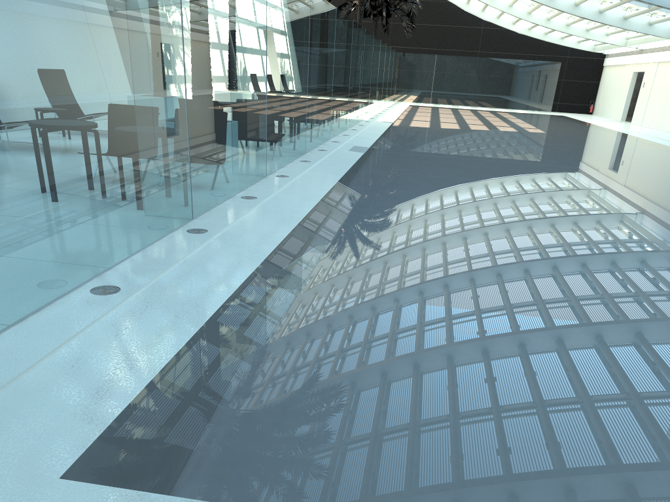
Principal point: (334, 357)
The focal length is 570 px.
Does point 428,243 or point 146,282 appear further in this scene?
point 428,243

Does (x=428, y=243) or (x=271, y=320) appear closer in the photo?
(x=271, y=320)

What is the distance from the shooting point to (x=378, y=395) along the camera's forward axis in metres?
2.93

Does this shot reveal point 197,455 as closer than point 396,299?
Yes

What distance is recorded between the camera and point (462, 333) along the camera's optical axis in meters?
3.70

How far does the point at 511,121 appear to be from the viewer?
968 inches

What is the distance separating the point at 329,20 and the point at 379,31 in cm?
2615

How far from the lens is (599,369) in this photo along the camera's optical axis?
334 cm

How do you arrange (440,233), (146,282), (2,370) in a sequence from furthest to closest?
(440,233) → (146,282) → (2,370)

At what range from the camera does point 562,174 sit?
1060cm

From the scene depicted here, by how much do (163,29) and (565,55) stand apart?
3549cm

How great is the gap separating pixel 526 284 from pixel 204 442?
321cm

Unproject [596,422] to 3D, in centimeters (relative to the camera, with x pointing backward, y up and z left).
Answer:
(-281, -32, -129)

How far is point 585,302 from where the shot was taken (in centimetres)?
437

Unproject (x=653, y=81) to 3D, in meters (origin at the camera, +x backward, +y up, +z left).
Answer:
(-25.43, 12.30, -14.19)

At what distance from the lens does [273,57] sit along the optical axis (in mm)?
7901

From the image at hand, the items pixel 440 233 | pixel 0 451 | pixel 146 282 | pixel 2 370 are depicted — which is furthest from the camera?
pixel 440 233

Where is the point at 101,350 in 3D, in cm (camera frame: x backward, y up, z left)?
(-315, 4, 129)

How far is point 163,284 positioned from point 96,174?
2.85 feet

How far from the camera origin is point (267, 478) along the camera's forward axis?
2.28 meters

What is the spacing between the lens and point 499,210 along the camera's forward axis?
23.9ft

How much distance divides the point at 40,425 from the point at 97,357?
664mm

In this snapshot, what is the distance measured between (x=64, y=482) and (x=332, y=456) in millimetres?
1059
